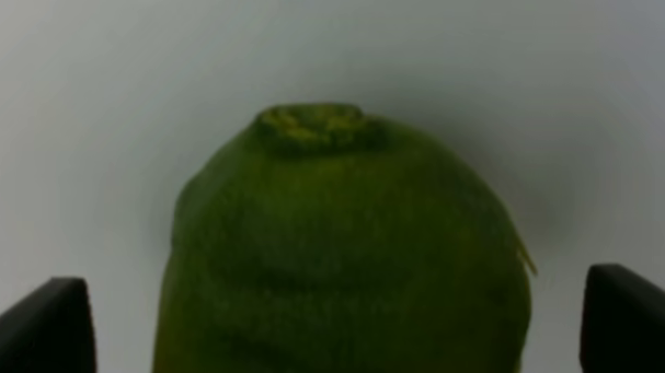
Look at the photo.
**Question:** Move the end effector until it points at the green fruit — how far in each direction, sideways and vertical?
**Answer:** right: 0.0 centimetres / up: 2.0 centimetres

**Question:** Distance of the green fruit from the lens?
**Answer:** 9.7 centimetres

